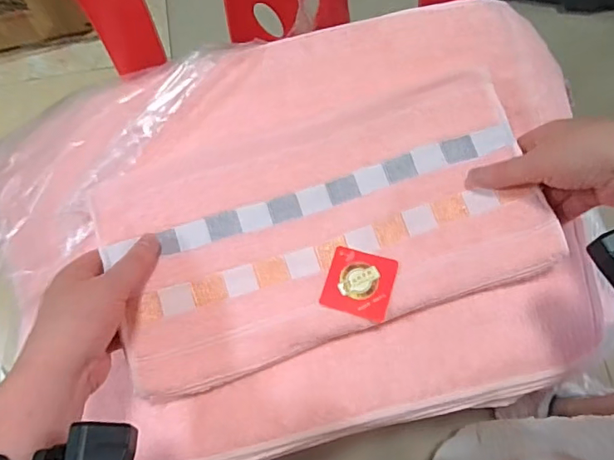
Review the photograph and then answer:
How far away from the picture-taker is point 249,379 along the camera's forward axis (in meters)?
0.386

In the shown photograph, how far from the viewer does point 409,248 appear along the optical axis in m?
0.389

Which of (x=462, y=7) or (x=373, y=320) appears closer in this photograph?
(x=373, y=320)

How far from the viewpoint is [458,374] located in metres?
0.384

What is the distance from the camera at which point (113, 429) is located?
0.877 ft

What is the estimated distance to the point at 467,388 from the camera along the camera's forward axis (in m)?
0.386

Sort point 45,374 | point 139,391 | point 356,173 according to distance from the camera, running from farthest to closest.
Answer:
1. point 356,173
2. point 139,391
3. point 45,374

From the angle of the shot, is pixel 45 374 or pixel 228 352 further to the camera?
pixel 228 352

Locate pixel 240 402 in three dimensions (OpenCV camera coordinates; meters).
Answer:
(-0.050, 0.131, 0.383)

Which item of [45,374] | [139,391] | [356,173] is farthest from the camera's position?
[356,173]

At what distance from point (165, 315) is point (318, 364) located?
121mm

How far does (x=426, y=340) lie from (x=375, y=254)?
3.06 inches

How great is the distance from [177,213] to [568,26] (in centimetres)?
85.8

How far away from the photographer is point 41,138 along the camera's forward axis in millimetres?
434

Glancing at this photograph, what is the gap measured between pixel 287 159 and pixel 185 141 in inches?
3.43

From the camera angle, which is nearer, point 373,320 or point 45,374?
point 45,374

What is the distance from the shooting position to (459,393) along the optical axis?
1.268 feet

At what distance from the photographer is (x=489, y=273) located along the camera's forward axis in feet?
1.226

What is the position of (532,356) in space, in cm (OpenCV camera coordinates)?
(17.7, 9.9, 39.0)

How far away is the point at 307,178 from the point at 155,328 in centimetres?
16.2

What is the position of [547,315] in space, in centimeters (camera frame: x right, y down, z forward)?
(19.2, 6.8, 39.5)

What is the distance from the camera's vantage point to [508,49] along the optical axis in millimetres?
429

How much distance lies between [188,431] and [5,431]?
0.477 feet
